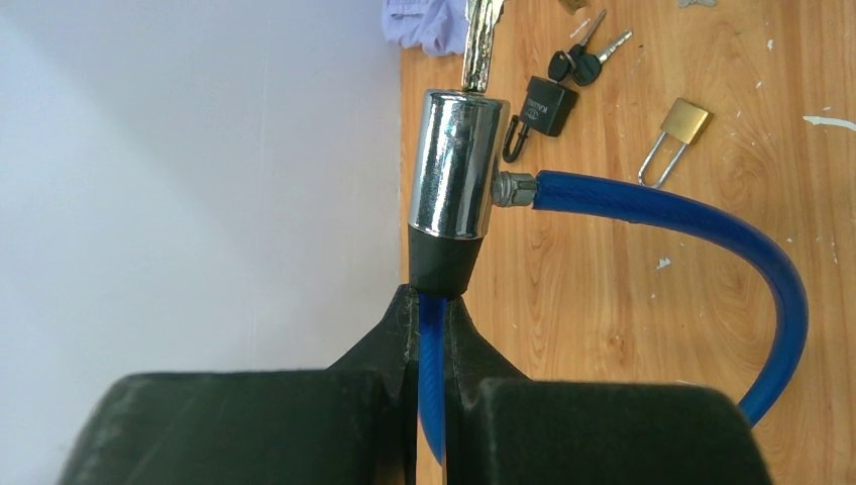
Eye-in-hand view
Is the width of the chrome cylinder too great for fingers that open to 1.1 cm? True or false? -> True
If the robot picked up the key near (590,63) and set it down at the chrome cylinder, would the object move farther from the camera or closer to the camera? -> closer
